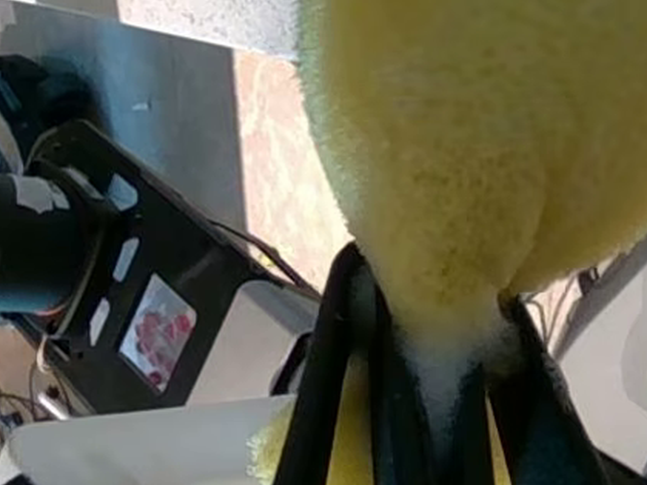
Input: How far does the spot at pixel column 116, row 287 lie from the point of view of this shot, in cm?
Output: 62.4 centimetres
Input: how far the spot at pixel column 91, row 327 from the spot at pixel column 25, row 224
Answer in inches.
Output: 3.3 inches
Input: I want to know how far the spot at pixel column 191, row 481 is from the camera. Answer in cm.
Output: 33.4 centimetres
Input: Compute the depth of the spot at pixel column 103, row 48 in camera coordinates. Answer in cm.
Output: 223.9 centimetres
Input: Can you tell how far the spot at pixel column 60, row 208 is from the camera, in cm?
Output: 61.4 centimetres
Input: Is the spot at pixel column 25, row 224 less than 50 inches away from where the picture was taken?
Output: yes
